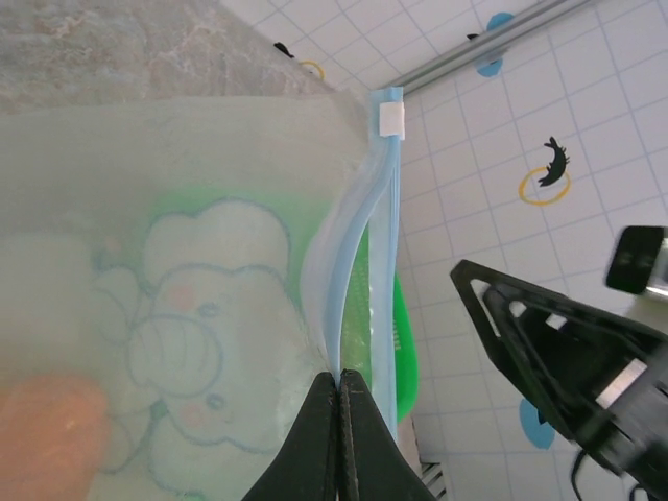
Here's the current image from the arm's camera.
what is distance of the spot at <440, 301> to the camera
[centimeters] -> About 77.4 centimeters.
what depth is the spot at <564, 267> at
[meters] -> About 0.667 meters.
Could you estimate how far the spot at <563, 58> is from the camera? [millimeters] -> About 698 millimeters.
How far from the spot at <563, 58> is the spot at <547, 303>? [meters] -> About 0.685 meters.
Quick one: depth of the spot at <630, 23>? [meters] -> About 0.650 meters.
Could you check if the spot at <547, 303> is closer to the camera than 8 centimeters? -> No.
